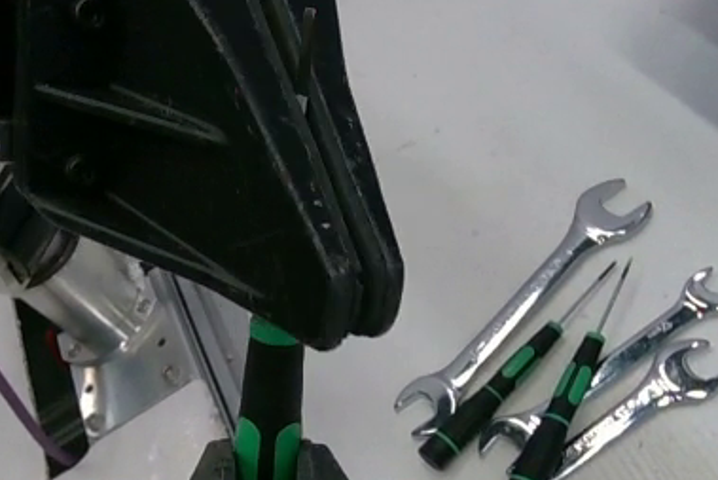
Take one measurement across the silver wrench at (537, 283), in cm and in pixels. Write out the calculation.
Physical size ≈ 14.5 cm
Opposite edges: (420, 398), (610, 213)
Size in the image = √((610 − 420)² + (398 − 213)²) = 265 px
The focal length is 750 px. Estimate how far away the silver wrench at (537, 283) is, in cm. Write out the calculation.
Depth = focal length × physical size / size in the image = 750 × 14.5 / 265 = 41.0 cm
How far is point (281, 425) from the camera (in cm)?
13.3
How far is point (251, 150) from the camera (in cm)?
11.8
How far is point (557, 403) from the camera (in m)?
0.35
